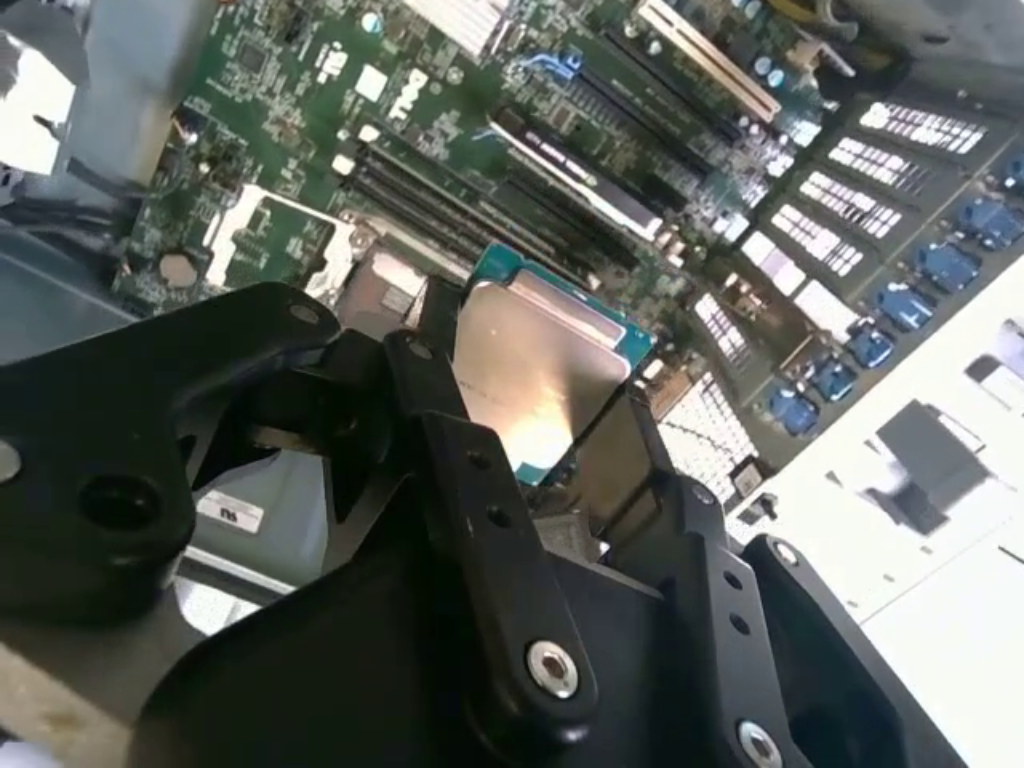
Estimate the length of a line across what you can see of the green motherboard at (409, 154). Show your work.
Actual size ≈ 32.5 cm
Endpoints: (169, 142), (781, 173)
Apparent size = √((781 - 169)² + (173 - 142)²) = 613 px
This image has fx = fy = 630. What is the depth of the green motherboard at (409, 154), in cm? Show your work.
Distance from the camera = focal length · actual size / apparent size = 630 · 32.5 / 613 = 33.4 cm
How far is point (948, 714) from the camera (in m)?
0.670
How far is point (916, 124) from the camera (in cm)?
27.8
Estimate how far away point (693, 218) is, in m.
0.353
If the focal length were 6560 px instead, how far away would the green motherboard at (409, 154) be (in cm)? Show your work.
Distance from the camera = focal length · actual size / apparent size = 6560 · 32.5 / 613 = 347.8 cm
